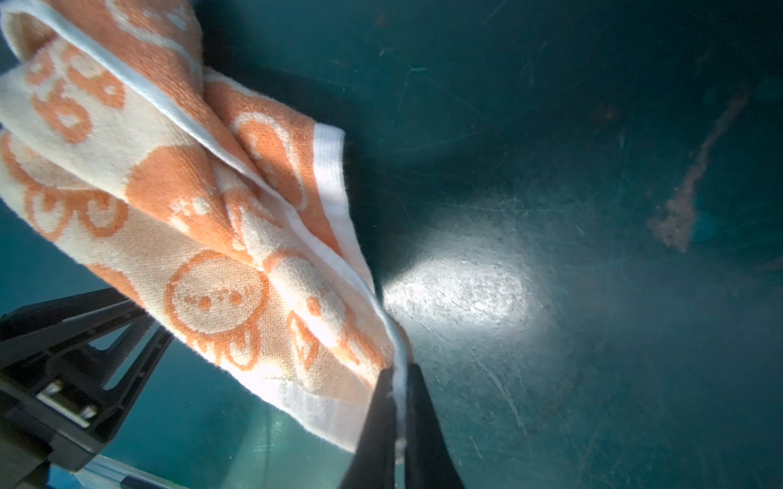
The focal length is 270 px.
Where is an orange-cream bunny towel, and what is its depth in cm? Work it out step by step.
Pixel: (172, 177)
Opposite edges: (131, 298), (279, 103)
Span in pixels = sqrt((279 - 131)^2 + (298 - 103)^2) = 245 px
Physical span: about 10.3 cm
Distance = focal length * physical span / span in pixels = 270 * 10.3 / 245 = 11.4 cm
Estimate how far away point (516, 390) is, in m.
0.157
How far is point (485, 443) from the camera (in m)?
0.179
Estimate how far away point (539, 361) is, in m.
0.147
